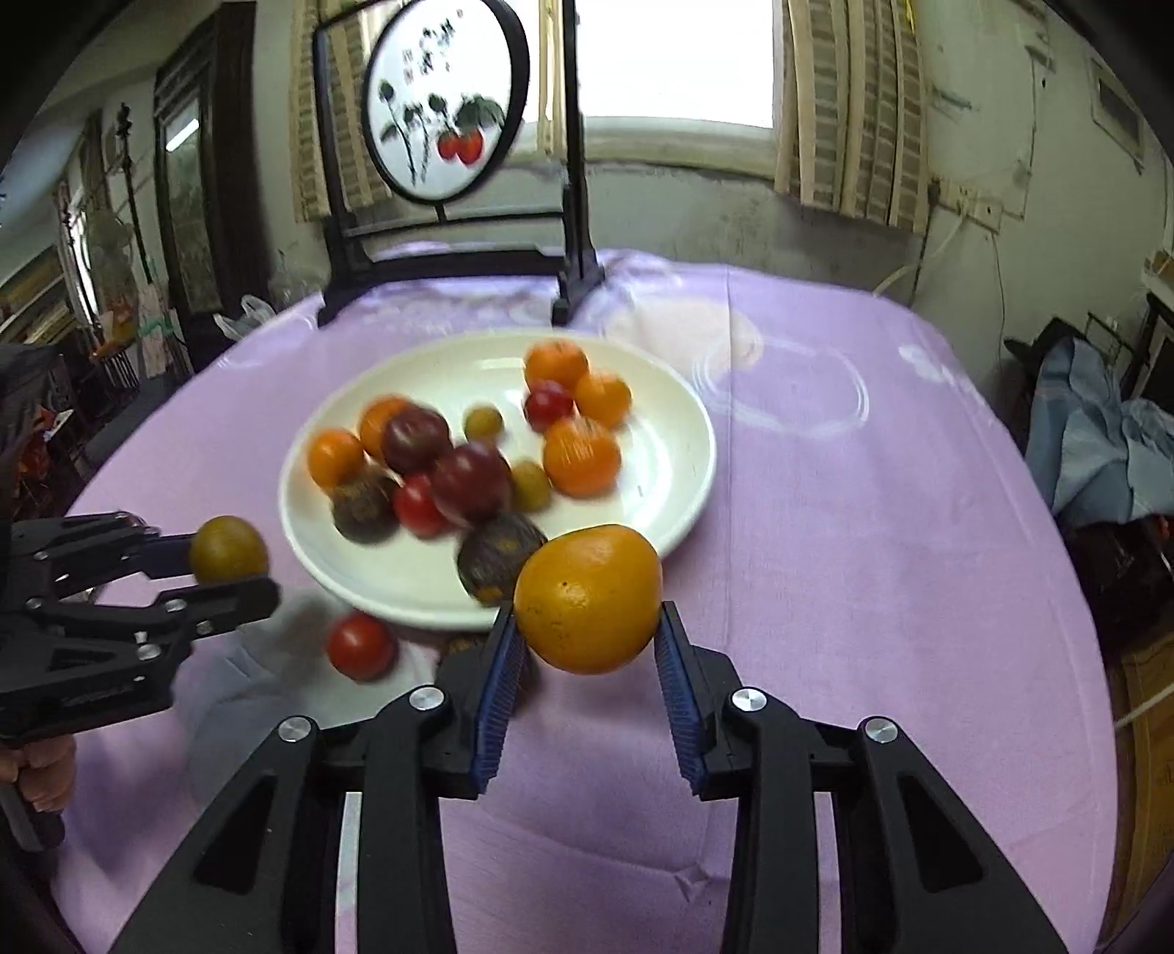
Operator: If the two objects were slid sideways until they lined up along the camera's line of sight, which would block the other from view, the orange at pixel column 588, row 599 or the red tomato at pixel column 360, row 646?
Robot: the orange
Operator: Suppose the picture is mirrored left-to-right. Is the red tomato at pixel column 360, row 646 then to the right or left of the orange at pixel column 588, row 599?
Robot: right
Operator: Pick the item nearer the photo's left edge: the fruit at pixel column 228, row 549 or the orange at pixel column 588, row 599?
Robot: the fruit
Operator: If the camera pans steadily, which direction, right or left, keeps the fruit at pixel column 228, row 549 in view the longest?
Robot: left
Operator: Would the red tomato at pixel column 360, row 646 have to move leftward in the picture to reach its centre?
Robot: no
